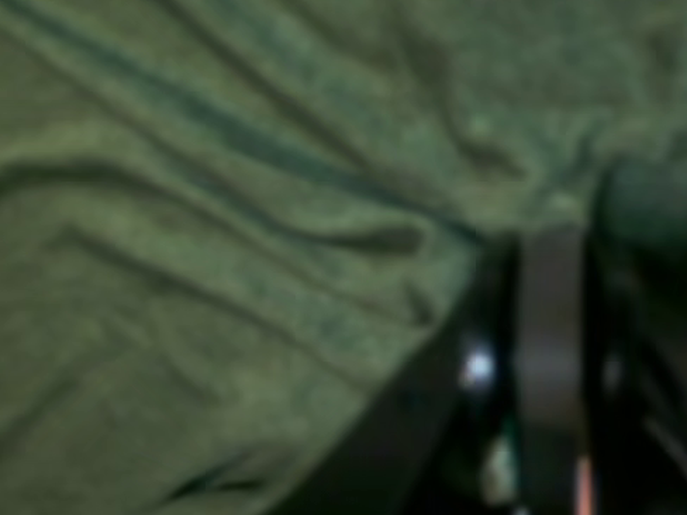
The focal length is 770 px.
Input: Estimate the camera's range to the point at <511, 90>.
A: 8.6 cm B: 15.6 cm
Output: B
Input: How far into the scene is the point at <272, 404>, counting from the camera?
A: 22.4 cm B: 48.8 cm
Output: A
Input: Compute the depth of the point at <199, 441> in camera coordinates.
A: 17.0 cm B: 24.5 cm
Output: B
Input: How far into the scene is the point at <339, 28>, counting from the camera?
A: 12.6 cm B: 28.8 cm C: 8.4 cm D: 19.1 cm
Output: D
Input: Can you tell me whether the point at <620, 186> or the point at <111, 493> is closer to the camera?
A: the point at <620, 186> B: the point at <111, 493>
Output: A
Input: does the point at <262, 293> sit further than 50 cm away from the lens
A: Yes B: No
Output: B
